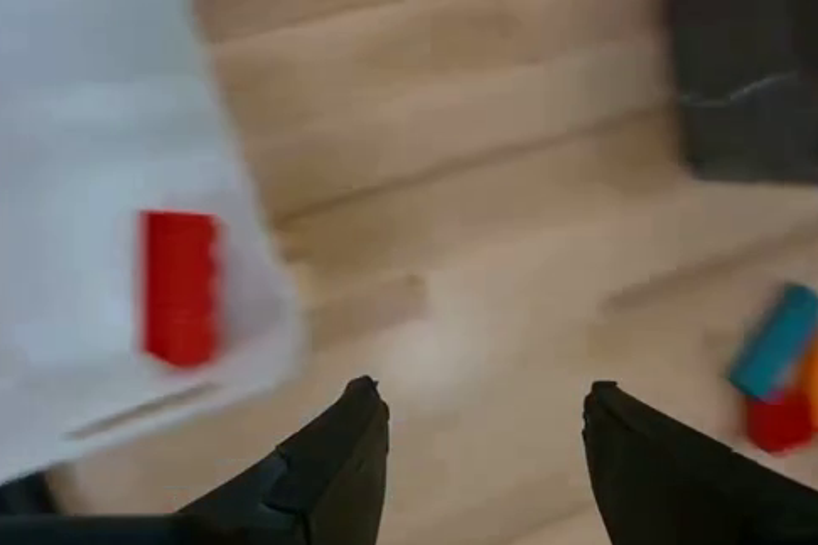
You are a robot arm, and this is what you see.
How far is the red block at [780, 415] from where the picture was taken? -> Estimated at 33.2 cm.
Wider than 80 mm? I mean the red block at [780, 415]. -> no
